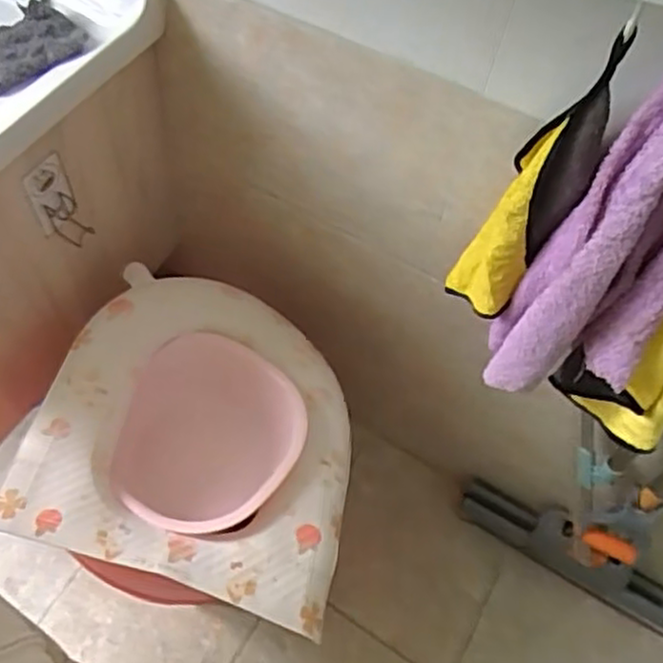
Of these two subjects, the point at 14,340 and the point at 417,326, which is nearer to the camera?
the point at 14,340

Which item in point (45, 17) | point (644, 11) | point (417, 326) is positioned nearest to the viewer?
point (644, 11)

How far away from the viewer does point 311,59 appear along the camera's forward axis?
700 mm

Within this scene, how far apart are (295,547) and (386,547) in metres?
0.44

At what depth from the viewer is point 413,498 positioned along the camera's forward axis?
1244mm

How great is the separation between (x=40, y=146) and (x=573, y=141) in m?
0.54

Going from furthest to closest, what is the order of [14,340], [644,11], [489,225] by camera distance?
1. [14,340]
2. [489,225]
3. [644,11]

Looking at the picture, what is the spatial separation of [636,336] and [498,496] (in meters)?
0.62

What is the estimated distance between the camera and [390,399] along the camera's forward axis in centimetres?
121.2

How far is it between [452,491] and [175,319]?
0.59m

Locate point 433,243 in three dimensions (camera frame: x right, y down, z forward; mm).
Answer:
(118, -105, 820)

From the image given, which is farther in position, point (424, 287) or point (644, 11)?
point (424, 287)

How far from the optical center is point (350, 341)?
115.0cm

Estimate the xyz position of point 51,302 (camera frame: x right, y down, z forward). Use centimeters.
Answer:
(-37.2, -3.8, 89.7)

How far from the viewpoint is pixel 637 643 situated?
117.8 centimetres

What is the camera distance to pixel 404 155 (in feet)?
2.38

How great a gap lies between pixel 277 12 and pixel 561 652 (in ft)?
3.39

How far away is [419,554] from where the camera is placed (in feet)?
4.01

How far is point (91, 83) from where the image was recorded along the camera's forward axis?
67.8cm

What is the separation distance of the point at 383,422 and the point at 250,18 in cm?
76.7

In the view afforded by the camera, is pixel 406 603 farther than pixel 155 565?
Yes

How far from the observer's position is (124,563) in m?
0.73

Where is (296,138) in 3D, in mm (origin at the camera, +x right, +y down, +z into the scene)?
(-43, -236, 825)
